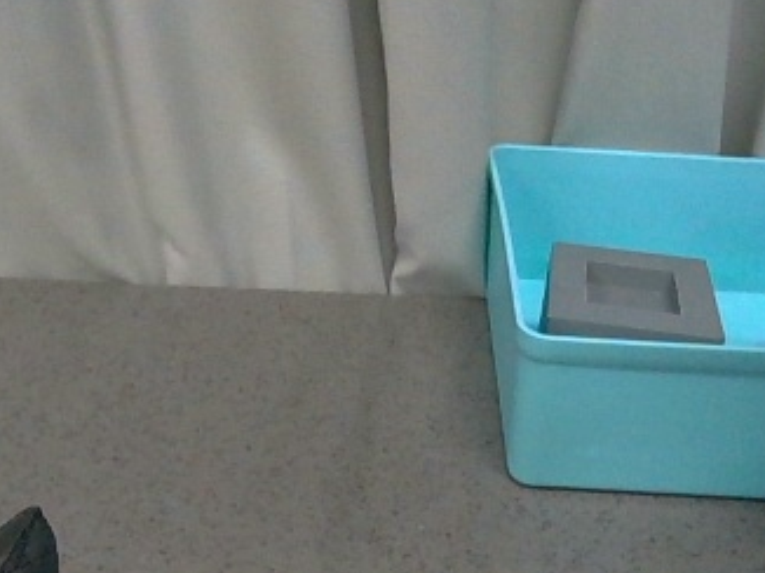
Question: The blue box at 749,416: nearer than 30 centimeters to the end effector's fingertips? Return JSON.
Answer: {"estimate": false}

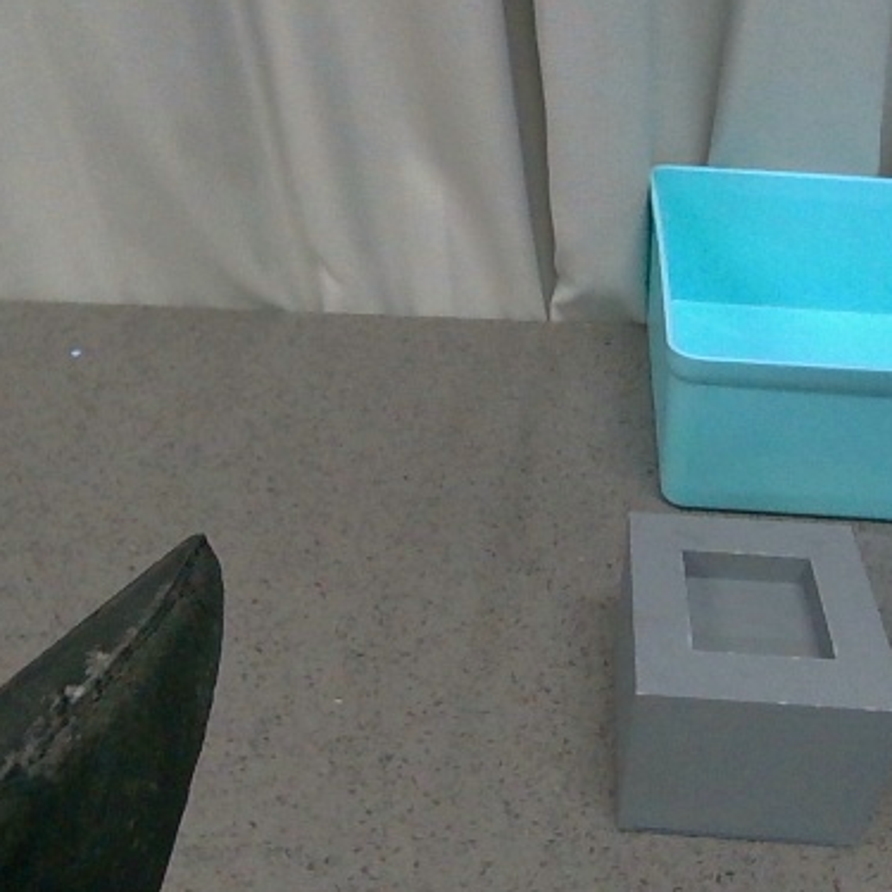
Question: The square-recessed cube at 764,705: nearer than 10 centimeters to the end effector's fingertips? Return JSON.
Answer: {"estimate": false}

